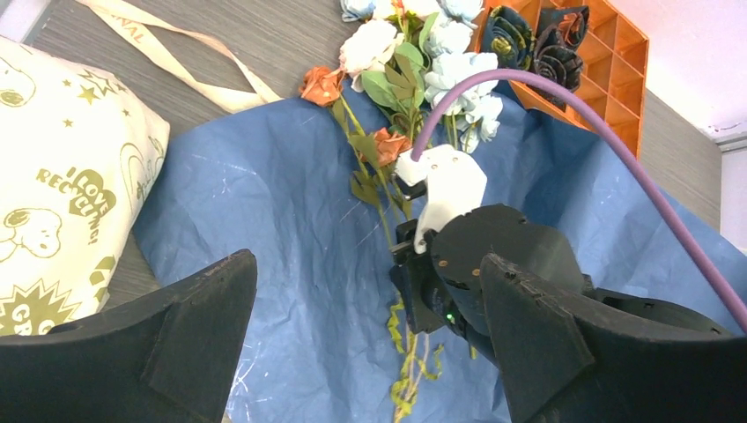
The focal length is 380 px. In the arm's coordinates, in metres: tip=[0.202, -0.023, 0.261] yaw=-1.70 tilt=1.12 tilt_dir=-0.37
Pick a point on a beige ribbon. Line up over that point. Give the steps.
Beige ribbon: at (234, 99)
Spot straight below the gripper: (257, 276)
Gap right in the picture ≈ -0.033 m
Gap up in the picture ≈ 0.174 m
Picture right, in the arm's axes = (cos(yaw), sin(yaw)) = (cos(-1.70), sin(-1.70)) = (-0.129, -0.992)
Picture up, in the arm's axes = (-sin(yaw), cos(yaw)) = (0.992, -0.129)
Move = gap right × picture right + gap up × picture up = -0.033 × (-0.129, -0.992) + 0.174 × (0.992, -0.129) = (0.177, 0.010) m
Target = tip + move = (0.202, -0.023) + (0.177, 0.010) = (0.379, -0.013) m
Length of the move = √(0.177² + 0.010²) = 0.177 m
Lined up to begin with (within 0.02 m)? 0.177 ≥ 0.02, so no
